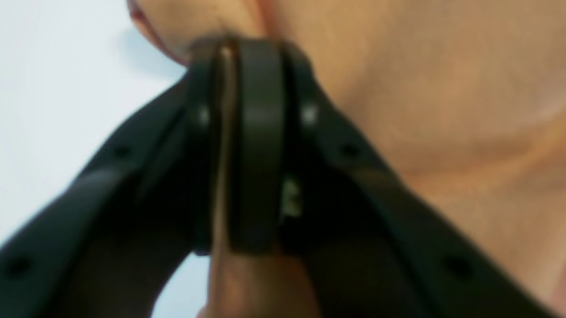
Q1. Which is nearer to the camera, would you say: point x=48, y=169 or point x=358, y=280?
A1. point x=358, y=280

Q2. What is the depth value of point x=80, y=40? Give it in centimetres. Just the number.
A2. 12.6

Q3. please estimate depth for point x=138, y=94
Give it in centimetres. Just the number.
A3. 12.4

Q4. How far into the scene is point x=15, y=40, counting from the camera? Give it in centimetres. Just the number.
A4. 13.2

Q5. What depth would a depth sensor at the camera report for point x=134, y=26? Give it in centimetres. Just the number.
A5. 12.1

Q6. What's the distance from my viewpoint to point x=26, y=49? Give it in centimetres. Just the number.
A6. 13.1

